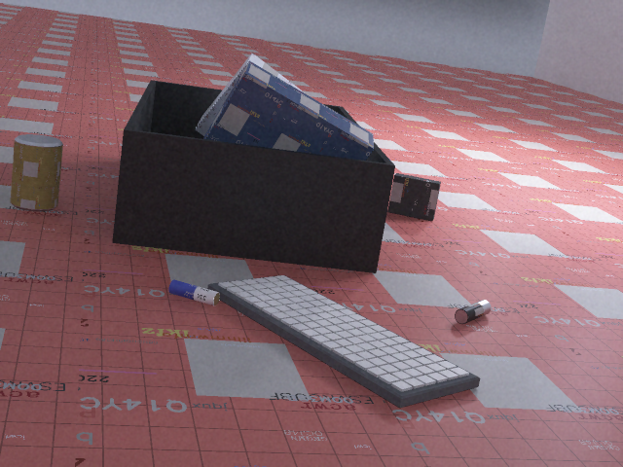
The z-distance from the camera to pixel (x=300, y=259) is 1.41 m.
The distance between the lens and the can at pixel (x=36, y=172) is 1.45 m.
By my estimate, the box at pixel (x=414, y=197) is 1.82 m from the camera.
The range offset of the battery at pixel (x=472, y=311) beyond the keyboard at pixel (x=347, y=341) is 0.17 m.
From the viewpoint of this photo, pixel (x=128, y=82) is 3.08 m away.
In this image, pixel (x=215, y=235) is behind pixel (x=95, y=286) by roughly 0.20 m.
Measured from the camera, the farther of pixel (x=28, y=111) and pixel (x=352, y=232) is pixel (x=28, y=111).
Measured point to point, the keyboard at pixel (x=347, y=341) and pixel (x=28, y=111) are 1.48 m apart.
